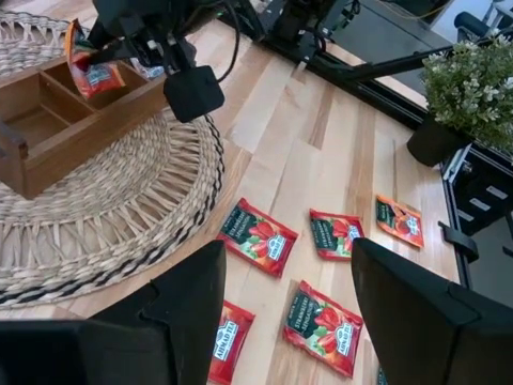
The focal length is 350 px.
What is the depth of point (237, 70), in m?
0.555
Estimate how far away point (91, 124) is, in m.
0.300
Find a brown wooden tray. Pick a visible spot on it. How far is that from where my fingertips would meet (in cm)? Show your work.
Where the fingertips would meet: pixel (291, 256), depth ≈ 11.0 cm
Brown wooden tray: pixel (26, 116), depth ≈ 32.0 cm
Ahead = object depth - fingertip depth = 32.0 - 11.0 = 21.0 cm
Right of the fingertips ≈ -22.8 cm
Down from the fingertips ≈ -9.3 cm
Straight-line distance = sqrt(ahead^2 + right^2 + down^2) = sqrt(21.0^2 + (-22.8)^2 + (-9.3)^2) = 32.4 cm
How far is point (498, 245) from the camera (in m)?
2.393
